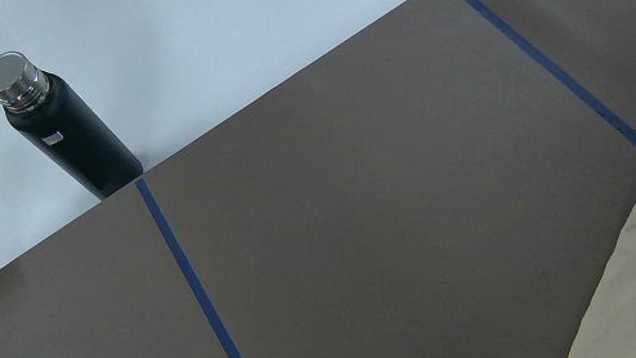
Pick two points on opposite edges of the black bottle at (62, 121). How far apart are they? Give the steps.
Physical size ≈ 6.6 cm
Edges: (37, 147), (82, 102)
Size in pixels = √((82 - 37)² + (147 - 102)²) = 64 px
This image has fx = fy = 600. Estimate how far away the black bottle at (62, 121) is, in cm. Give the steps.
Depth = focal length · physical size / size in pixels = 600 · 6.6 / 64 = 61.9 cm
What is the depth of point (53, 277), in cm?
61.1
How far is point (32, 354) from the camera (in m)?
0.58
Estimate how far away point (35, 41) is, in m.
0.93
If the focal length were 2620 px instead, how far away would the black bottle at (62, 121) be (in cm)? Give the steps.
Depth = focal length · physical size / size in pixels = 2620 · 6.6 / 64 = 270.2 cm
